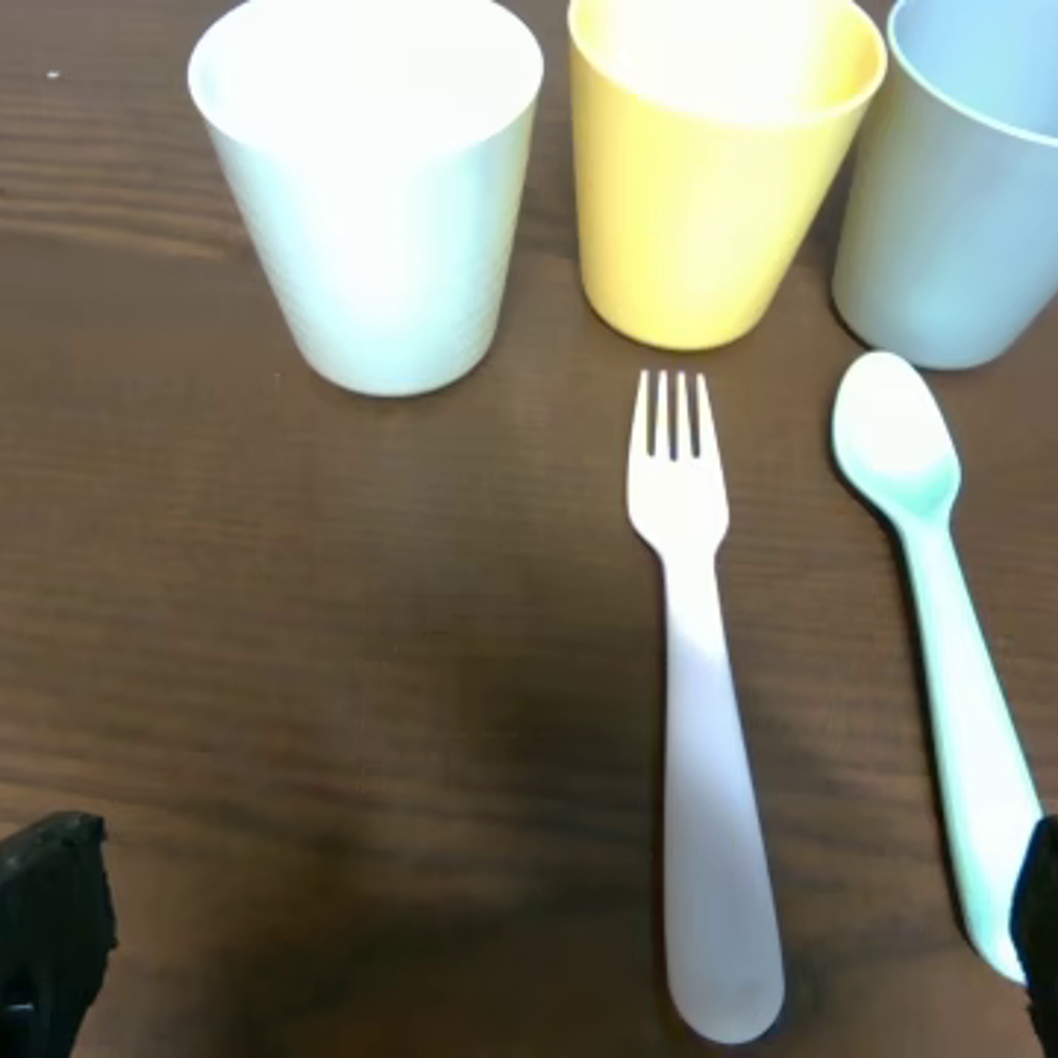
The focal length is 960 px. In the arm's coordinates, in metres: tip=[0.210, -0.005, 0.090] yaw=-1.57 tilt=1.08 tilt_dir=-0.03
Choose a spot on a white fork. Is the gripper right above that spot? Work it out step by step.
White fork: at (715, 883)
Spot straight below the gripper: (509, 1030)
Gap right in the image ≈ 0.040 m
Gap up in the image ≈ 0.027 m
Image right, in the arm's axes = (cos(yaw), sin(yaw)) = (cos(-1.57), sin(-1.57)) = (0.001, -1.000)
Image up, in the arm's axes = (-sin(yaw), cos(yaw)) = (1.000, 0.001)
Move = gap right × image right + gap up × image up = 0.040 × (0.001, -1.000) + 0.027 × (1.000, 0.001) = (0.027, -0.040) m
New position = tip + move = (0.210, -0.005) + (0.027, -0.040) = (0.237, -0.045) m
Length of the move = √(0.027² + (-0.040)²) = 0.048 m
Lined up (within 0.02 m)? 0.048 ≥ 0.02, so no
